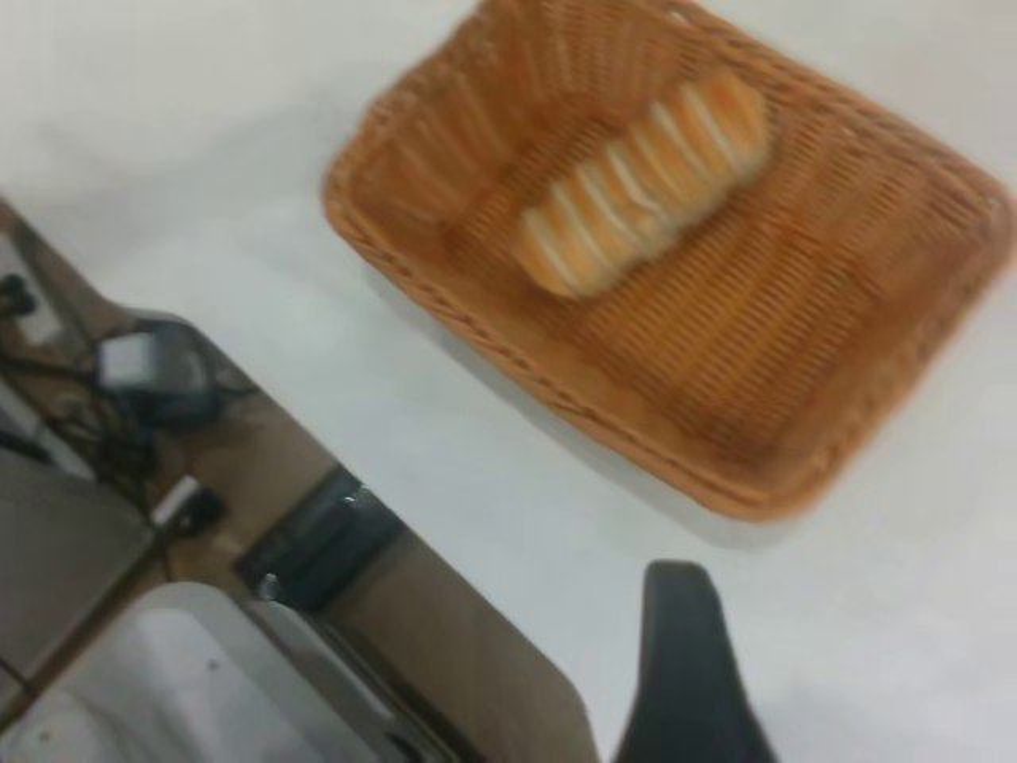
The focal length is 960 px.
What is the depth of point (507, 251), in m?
0.543
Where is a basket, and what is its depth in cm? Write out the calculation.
Location: (890, 317)
Opposite edges: (436, 51), (901, 401)
Span in the image = √((901 − 436)² + (401 − 51)²) = 582 px
Actual span ≈ 28.0 cm
Distance from the camera = focal length × actual span ÷ span in the image = 960 × 28.0 ÷ 582 = 46.2 cm
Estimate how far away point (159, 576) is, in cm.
145.2
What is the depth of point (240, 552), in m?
1.437
